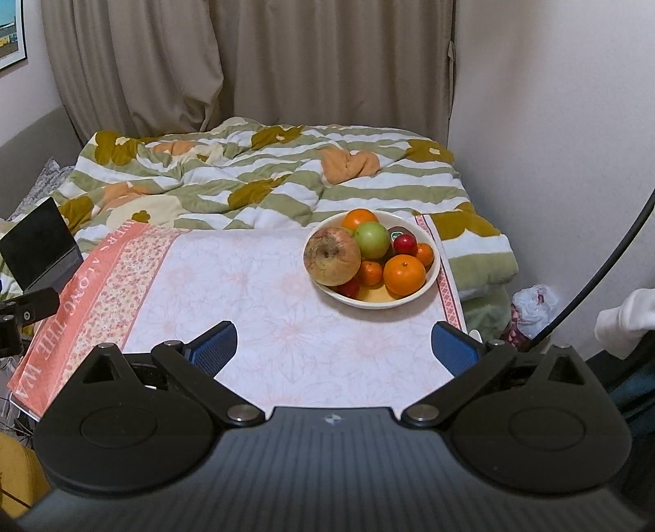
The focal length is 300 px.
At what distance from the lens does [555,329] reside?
0.67m

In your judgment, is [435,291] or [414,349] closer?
[414,349]

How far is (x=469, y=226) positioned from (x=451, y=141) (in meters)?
0.88

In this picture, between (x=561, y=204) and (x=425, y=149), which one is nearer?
(x=561, y=204)

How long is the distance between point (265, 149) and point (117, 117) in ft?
3.22

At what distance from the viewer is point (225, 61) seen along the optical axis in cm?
120.9

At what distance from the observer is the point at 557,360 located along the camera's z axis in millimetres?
69

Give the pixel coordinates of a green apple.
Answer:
[371,240]

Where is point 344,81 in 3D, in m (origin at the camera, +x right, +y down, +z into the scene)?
(0.064, -0.840, 1.343)

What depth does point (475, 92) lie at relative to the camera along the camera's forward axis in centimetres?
103.0

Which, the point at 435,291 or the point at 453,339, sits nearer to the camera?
the point at 453,339

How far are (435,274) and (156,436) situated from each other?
405mm

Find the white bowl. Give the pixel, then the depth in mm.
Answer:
(433, 275), 407 mm

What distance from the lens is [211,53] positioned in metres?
1.10

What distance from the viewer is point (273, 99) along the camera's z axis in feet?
4.69

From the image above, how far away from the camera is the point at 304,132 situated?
4.163ft

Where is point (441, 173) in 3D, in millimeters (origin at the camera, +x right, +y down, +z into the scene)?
(383, -276, 1003)

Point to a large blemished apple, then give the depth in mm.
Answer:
(333, 257), 365 mm

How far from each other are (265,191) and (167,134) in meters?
0.93

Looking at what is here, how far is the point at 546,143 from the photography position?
0.68 metres

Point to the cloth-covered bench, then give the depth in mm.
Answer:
[262,311], 406 mm
